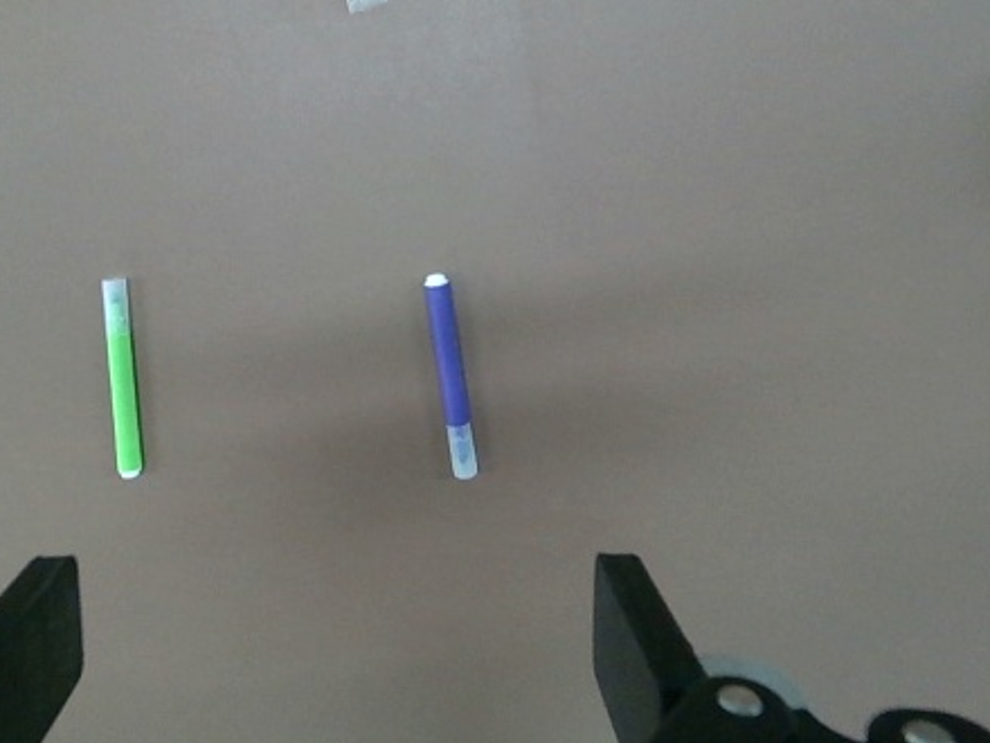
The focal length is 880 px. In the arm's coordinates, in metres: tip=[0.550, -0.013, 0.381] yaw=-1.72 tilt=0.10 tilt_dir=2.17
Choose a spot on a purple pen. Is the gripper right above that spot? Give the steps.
Purple pen: at (439, 291)
Going straight down, the gripper lands at: (423, 248)
Offset right in the image ≈ 0.010 m
Offset up in the image ≈ -0.027 m
Image right, in the arm's axes = (cos(yaw), sin(yaw)) = (cos(-1.72), sin(-1.72)) = (-0.149, -0.989)
Image up, in the arm's axes = (-sin(yaw), cos(yaw)) = (0.989, -0.149)
Move = offset right × image right + offset up × image up = 0.010 × (-0.149, -0.989) + (-0.027) × (0.989, -0.149) = (-0.028, -0.006) m
New position = tip + move = (0.550, -0.013) + (-0.028, -0.006) = (0.522, -0.019) m
Distance to move = √((-0.028)² + (-0.006)²) = 0.029 m
Lined up (within 0.02 m)? 0.029 ≥ 0.02, so no
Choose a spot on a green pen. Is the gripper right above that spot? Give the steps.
Green pen: at (113, 287)
Going straight down, the gripper lands at: (423, 248)
Offset right in the image ≈ -0.198 m
Offset up in the image ≈ -0.023 m
Image right, in the arm's axes = (cos(yaw), sin(yaw)) = (cos(-1.72), sin(-1.72)) = (-0.149, -0.989)
Image up, in the arm's axes = (-sin(yaw), cos(yaw)) = (0.989, -0.149)
Move = offset right × image right + offset up × image up = -0.198 × (-0.149, -0.989) + (-0.023) × (0.989, -0.149) = (0.007, 0.199) m
New position = tip + move = (0.550, -0.013) + (0.007, 0.199) = (0.557, 0.186) m
Distance to move = √(0.007² + 0.199²) = 0.199 m
Lined up (within 0.02 m)? 0.199 ≥ 0.02, so no
